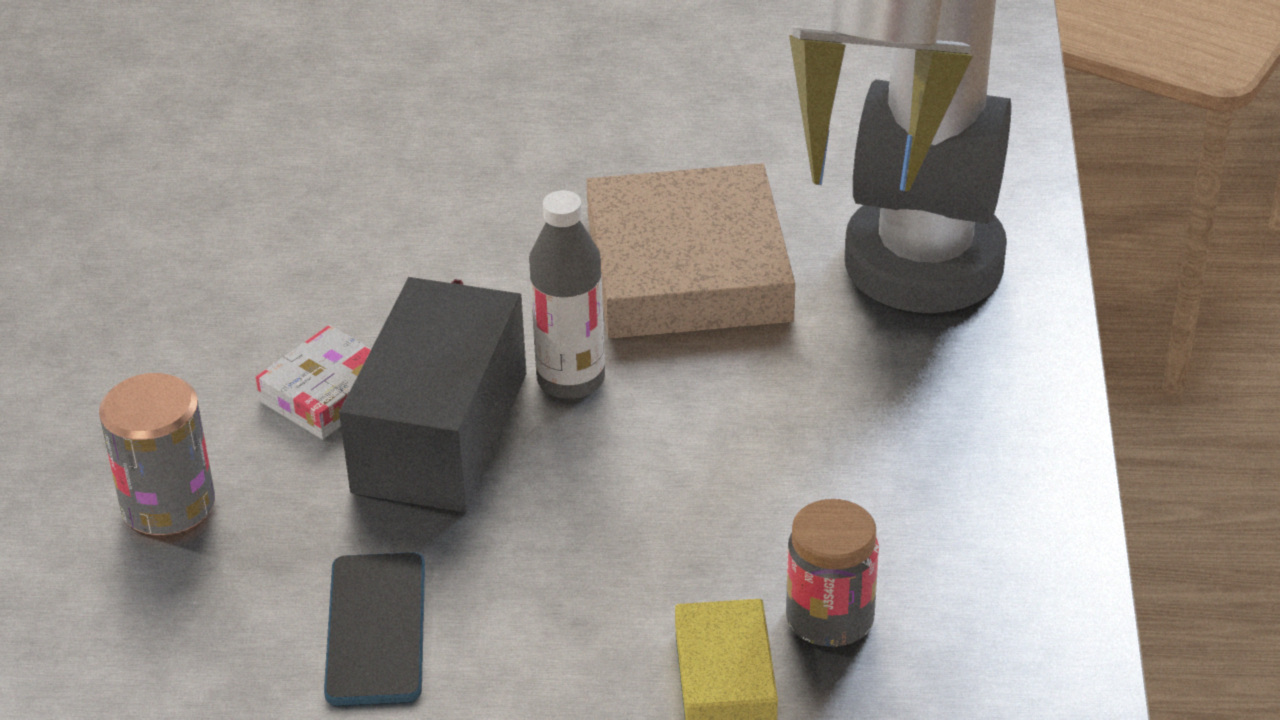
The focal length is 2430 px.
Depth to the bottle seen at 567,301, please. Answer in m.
1.93
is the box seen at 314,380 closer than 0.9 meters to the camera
Nope.
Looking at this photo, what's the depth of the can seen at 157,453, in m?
1.83
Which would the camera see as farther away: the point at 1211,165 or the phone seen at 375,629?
point at 1211,165
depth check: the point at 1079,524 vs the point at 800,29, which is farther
point at 1079,524
